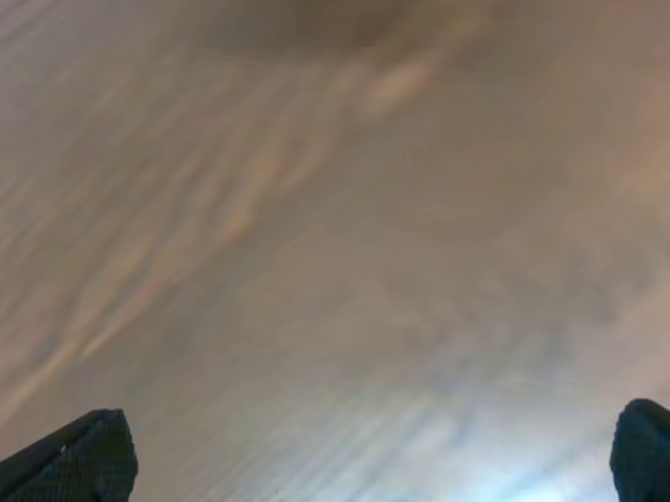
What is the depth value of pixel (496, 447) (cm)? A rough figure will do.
32

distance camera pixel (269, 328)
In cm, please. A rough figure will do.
34

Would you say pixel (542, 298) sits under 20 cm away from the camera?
nope

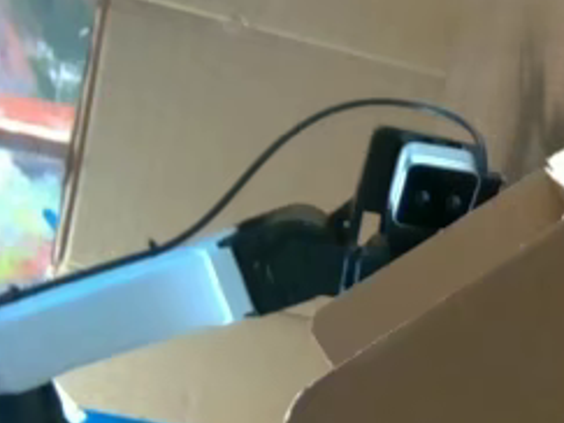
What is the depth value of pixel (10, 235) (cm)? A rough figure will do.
116

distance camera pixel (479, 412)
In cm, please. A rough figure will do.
13

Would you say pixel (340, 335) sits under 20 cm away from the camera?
nope

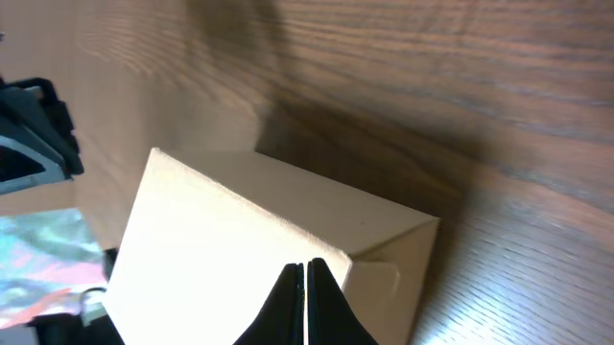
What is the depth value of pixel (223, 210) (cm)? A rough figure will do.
17

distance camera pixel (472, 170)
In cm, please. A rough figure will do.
18

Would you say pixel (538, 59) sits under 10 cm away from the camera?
nope

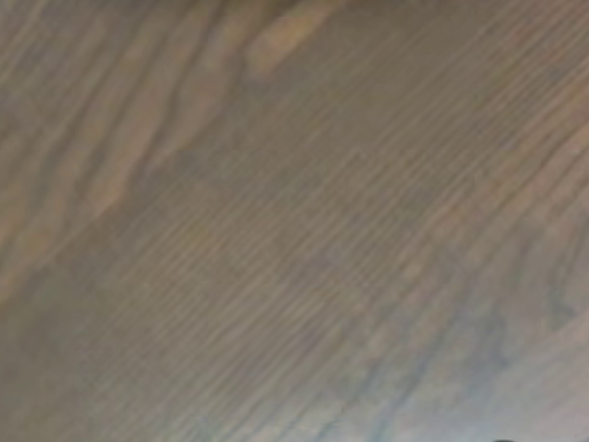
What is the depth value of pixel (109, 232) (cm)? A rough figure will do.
34

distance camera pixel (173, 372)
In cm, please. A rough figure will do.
33

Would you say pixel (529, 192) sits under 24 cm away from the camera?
nope

